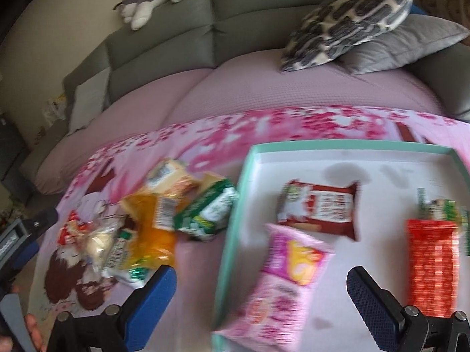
<question>how long the green packet located at (205, 215) in real life
a. 6 centimeters b. 10 centimeters</question>
<answer>a.</answer>
<question>Of the pink packet located at (268, 325) and the green packet located at (205, 215), which one is farther from the camera?
a. the green packet b. the pink packet</question>
<answer>a.</answer>
